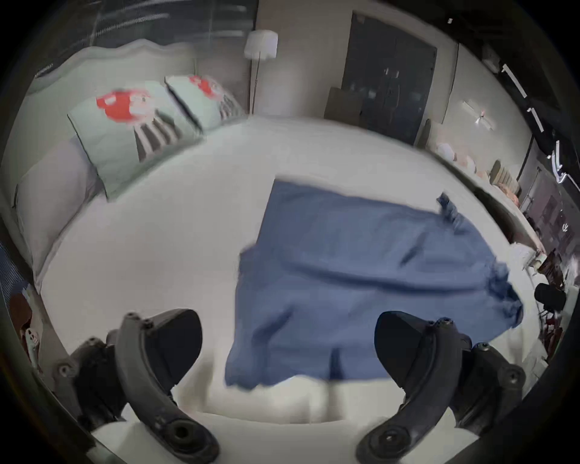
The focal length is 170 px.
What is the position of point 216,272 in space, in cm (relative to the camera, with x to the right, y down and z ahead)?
(-9.0, 4.9, 19.3)

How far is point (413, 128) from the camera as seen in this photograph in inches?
80.60

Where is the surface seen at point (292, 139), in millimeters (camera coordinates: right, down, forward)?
(8, -352, 597)

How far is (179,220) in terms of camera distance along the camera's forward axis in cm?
24.4

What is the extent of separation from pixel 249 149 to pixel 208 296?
45.7 cm

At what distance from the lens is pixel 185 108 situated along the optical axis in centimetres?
57.7

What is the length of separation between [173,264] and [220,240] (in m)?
0.074

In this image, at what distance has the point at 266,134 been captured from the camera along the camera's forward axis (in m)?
0.626

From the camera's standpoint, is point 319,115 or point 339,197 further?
point 319,115

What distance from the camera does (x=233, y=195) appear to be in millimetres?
302

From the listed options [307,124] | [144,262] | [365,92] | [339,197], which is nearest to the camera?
[144,262]

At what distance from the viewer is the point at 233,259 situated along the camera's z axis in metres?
0.209

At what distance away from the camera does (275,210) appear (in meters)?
0.274

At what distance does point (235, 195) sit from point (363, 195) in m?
0.265

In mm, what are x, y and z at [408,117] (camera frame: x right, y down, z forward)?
(1916, -1860, 1948)

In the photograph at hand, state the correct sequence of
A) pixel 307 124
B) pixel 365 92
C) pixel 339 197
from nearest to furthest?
pixel 339 197, pixel 307 124, pixel 365 92

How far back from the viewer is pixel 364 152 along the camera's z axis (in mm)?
600

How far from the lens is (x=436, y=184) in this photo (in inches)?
20.74

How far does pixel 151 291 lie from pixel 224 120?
2.819ft

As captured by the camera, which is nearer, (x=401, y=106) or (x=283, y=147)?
(x=283, y=147)

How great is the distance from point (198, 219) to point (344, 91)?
6.589 ft

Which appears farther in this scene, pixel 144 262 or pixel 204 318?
pixel 144 262

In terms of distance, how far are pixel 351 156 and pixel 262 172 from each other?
34.3cm
